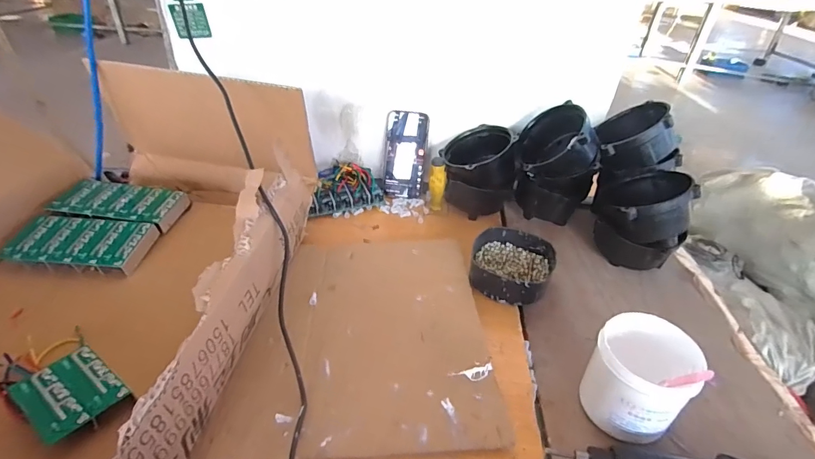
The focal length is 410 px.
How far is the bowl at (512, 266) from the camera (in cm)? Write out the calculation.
Opposite edges: (470, 266), (556, 266)
Real size across the line of sight ≈ 12.9 cm
Apparent size = 556 - 470 = 86 px
Distance = focal length × real size / apparent size = 410 × 12.9 / 86 = 61.5 cm
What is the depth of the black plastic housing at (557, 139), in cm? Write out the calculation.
Opposite edges: (516, 143), (599, 143)
Real size across the line of sight ≈ 14.1 cm
Apparent size = 599 - 516 = 83 px
Distance = focal length × real size / apparent size = 410 × 14.1 / 83 = 69.7 cm
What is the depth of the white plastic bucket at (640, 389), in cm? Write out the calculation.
Opposite edges: (677, 326), (595, 425)
Real size across the line of sight ≈ 13.7 cm
Apparent size = √((677 - 595)² + (425 - 326)²) = 129 px
Distance = focal length × real size / apparent size = 410 × 13.7 / 129 = 43.5 cm
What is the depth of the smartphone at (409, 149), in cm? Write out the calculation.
Opposite edges: (409, 111), (404, 197)
Real size across the line of sight ≈ 16.7 cm
Apparent size = √((409 - 404)² + (197 - 111)²) = 86 px
Distance = focal length × real size / apparent size = 410 × 16.7 / 86 = 79.6 cm
